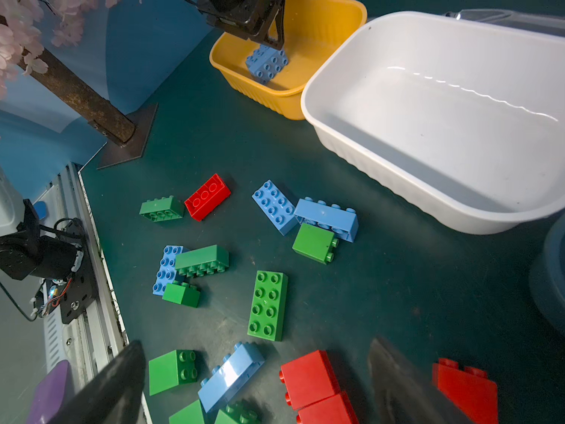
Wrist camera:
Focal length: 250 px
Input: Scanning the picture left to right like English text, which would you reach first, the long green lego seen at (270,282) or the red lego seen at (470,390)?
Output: the long green lego
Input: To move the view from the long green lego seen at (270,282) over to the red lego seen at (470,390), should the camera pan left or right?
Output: right
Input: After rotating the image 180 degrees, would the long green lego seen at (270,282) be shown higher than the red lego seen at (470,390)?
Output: no
